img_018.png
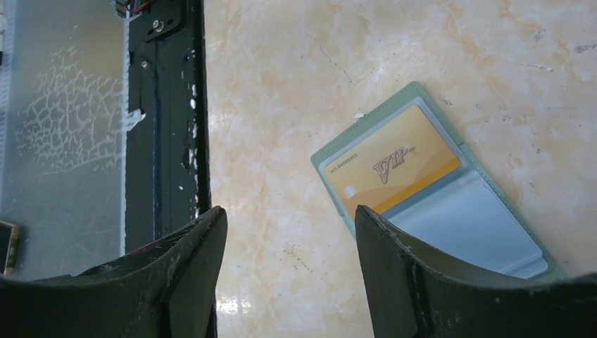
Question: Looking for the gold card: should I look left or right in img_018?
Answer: right

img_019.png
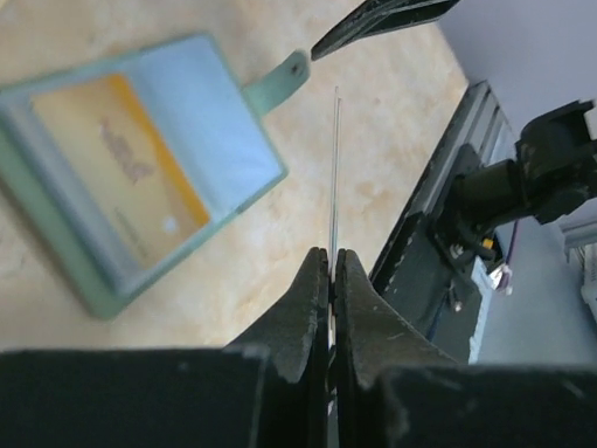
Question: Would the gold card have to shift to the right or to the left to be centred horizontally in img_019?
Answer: right

